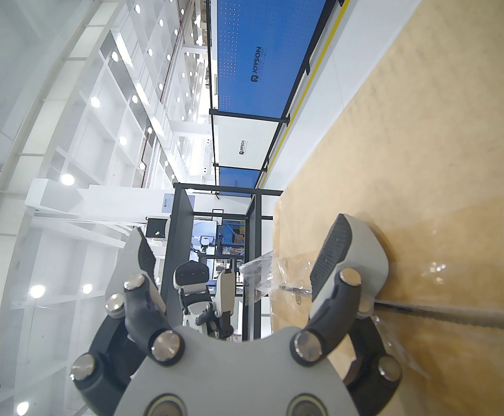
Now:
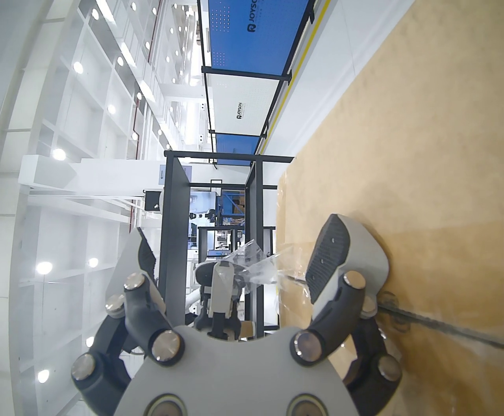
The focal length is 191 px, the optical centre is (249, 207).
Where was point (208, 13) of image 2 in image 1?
[217, 61]
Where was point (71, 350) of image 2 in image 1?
[54, 382]
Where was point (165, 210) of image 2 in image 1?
[170, 236]
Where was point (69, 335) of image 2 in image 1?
[54, 368]
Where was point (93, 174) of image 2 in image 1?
[99, 200]
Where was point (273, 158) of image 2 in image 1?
[271, 192]
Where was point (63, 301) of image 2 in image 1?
[51, 330]
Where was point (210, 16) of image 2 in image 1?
[219, 64]
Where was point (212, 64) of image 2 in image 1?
[218, 106]
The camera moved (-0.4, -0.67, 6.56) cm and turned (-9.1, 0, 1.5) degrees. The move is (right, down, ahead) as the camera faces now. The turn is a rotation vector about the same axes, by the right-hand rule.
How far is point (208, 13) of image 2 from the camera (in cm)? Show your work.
Match in image 1: (217, 61)
Lens distortion: too large to triangulate
Depth by eye ≈ 160.3 cm
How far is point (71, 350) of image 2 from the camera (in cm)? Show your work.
Match in image 1: (54, 382)
Lens distortion: too large to triangulate
Depth by eye ≈ 356.4 cm
